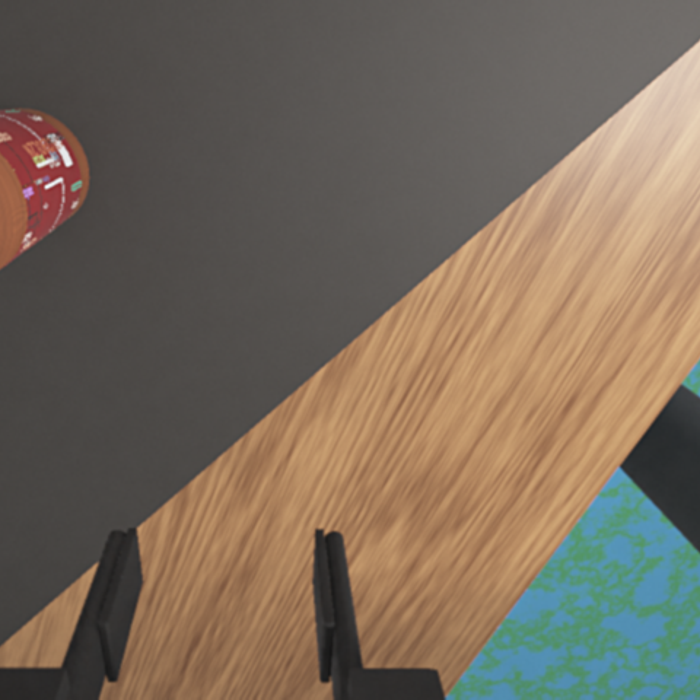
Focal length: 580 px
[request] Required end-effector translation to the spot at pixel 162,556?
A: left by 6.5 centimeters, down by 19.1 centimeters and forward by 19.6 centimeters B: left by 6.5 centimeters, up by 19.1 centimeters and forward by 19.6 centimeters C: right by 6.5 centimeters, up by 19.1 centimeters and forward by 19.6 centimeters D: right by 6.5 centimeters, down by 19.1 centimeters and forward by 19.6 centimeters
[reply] A
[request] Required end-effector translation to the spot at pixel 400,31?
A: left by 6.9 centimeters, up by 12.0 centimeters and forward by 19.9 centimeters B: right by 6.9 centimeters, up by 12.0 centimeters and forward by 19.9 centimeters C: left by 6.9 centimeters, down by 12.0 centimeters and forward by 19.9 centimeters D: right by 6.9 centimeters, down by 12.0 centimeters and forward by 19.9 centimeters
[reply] B
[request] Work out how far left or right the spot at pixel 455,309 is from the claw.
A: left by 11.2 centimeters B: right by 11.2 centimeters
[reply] B
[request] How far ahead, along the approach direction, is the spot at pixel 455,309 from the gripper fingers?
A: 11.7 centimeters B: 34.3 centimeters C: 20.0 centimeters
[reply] C
